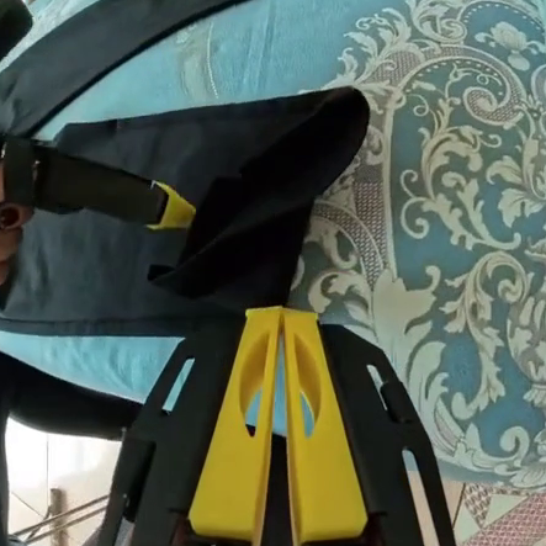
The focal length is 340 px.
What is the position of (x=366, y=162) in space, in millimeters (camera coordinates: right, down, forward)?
(62, -76, 223)

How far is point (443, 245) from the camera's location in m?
0.19

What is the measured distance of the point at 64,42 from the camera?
0.44m

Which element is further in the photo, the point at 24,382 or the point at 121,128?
the point at 24,382

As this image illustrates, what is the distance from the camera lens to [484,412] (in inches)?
6.25

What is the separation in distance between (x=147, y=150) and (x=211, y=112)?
67 millimetres

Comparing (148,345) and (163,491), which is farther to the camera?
(148,345)

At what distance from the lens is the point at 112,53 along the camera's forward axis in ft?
1.20

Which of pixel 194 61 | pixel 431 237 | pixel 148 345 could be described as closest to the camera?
pixel 431 237

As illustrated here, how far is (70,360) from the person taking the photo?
26.5 centimetres

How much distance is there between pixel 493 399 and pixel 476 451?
3.3 centimetres

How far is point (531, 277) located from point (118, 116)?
38.9 centimetres

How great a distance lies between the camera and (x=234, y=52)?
295mm

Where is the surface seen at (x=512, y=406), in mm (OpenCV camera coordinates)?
(134, 70, 154)

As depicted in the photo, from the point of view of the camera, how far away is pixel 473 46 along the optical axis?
22.0cm

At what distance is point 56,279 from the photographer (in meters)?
0.29

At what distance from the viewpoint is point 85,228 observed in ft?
0.96

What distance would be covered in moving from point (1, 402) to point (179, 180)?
442mm

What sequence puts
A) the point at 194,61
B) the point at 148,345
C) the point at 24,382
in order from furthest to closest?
the point at 24,382, the point at 194,61, the point at 148,345

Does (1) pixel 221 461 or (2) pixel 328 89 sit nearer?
(1) pixel 221 461

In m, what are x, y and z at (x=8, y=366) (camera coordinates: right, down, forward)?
(-0.412, 0.130, 0.428)

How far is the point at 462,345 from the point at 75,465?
3.759 ft

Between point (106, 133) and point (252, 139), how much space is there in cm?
17.2
